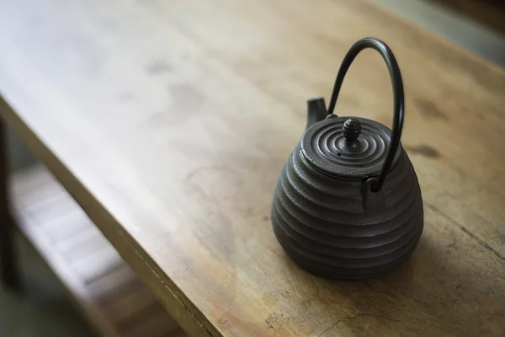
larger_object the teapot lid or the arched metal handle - The arched metal handle
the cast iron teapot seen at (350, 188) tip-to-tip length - 7.8 in
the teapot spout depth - 32.3 in
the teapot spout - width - 0.7 in
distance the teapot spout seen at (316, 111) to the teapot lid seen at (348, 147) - 3.6 in
